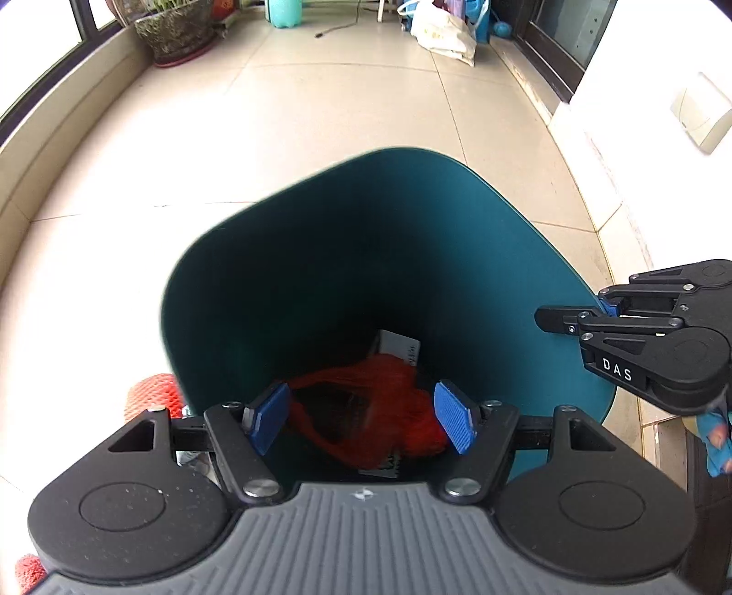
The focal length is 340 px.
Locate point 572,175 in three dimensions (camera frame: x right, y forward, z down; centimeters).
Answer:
(47.0, 63.0, -28.9)

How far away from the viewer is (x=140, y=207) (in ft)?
1.691

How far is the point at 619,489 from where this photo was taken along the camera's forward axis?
48 mm

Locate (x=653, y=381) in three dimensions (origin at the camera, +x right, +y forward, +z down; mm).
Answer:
(123, 104, 34)

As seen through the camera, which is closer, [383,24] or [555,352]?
[555,352]

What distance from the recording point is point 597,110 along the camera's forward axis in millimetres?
513

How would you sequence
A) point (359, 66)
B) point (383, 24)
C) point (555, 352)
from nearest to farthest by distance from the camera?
point (555, 352) → point (359, 66) → point (383, 24)

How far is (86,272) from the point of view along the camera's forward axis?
45.0cm

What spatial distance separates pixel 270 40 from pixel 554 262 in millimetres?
1172

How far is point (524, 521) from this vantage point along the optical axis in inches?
1.82

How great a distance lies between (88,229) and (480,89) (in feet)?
3.277

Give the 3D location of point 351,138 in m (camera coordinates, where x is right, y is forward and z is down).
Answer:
(-0.029, 0.613, -0.322)

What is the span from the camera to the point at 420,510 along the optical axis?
0.053 m

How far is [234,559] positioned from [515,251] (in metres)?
0.207

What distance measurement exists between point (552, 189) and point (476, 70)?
20.39 inches

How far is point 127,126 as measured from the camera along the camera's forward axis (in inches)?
24.87

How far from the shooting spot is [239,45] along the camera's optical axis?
837 millimetres

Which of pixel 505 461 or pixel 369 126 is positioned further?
pixel 369 126

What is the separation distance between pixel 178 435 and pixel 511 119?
899 mm

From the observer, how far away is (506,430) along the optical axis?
0.080m

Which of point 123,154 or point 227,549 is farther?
point 123,154

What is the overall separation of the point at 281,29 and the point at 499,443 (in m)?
1.359

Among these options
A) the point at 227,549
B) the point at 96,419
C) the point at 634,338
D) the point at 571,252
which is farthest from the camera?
the point at 571,252
